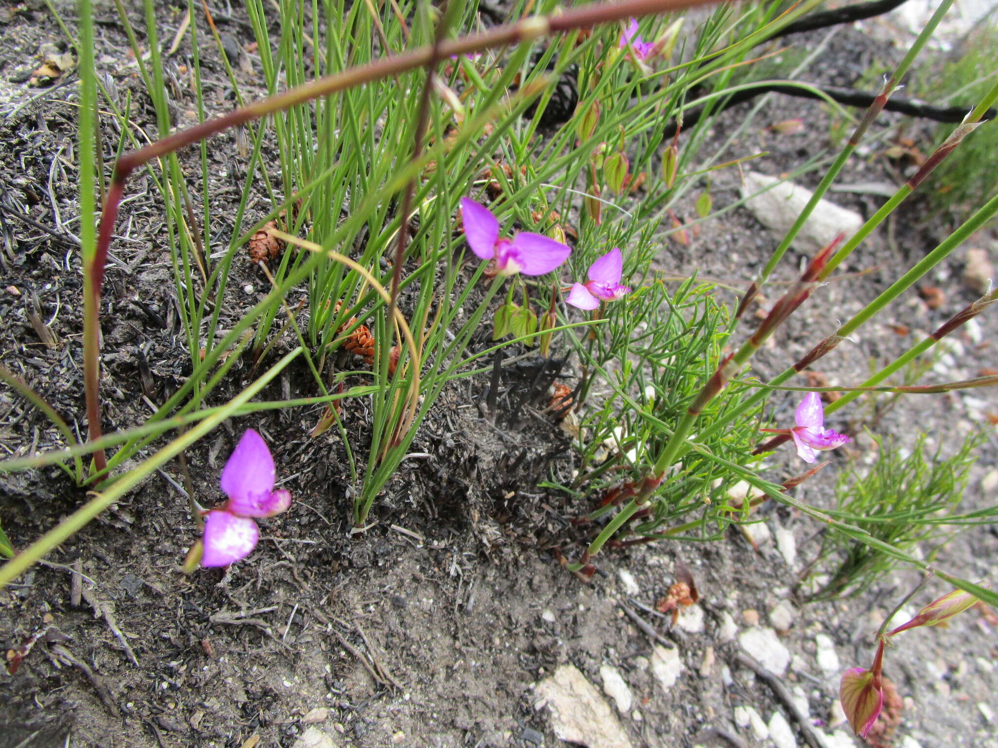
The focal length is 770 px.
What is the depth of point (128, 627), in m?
0.19
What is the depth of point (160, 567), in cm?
20.1
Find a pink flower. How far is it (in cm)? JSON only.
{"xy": [242, 503], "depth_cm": 15.1}
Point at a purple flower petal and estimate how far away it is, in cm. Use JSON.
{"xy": [248, 476], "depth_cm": 14.9}
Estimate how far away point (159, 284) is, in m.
0.22
